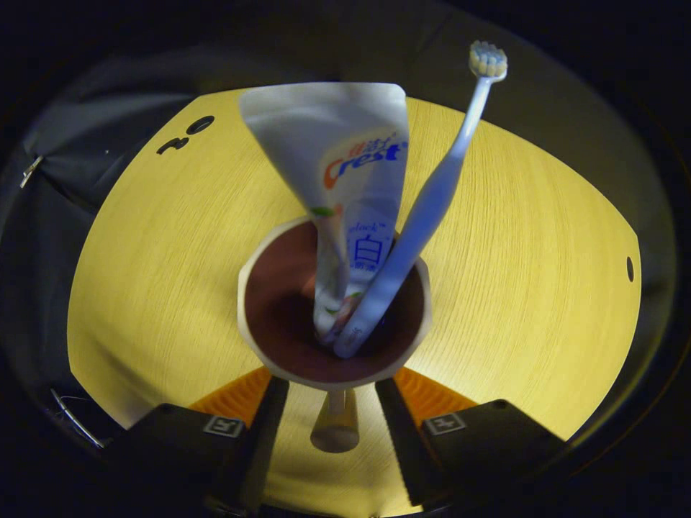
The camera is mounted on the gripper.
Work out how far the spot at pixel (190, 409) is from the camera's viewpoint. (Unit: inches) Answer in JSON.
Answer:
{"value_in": 2.2}
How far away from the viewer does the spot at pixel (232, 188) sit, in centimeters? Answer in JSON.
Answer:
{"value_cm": 21.9}
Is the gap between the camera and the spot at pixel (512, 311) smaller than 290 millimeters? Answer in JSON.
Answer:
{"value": true}
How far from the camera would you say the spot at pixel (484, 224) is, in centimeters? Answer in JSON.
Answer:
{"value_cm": 20.1}
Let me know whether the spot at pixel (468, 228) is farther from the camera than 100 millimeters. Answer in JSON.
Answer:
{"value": true}
